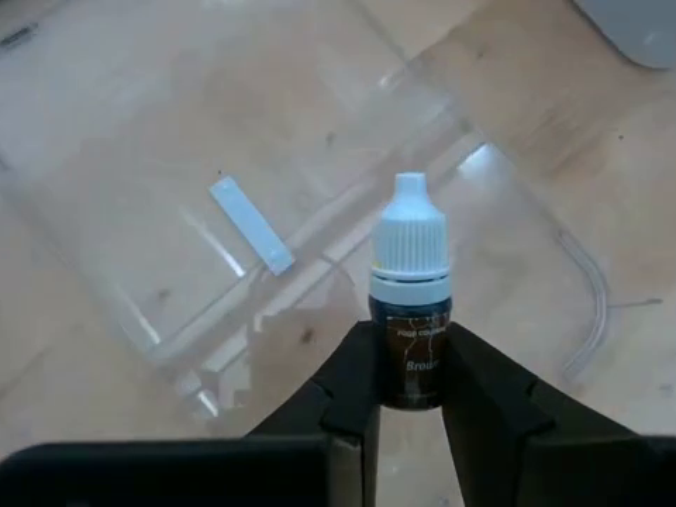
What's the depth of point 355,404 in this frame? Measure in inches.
2.6in

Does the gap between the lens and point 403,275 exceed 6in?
No

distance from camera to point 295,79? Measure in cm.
17.7cm

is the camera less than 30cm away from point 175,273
Yes

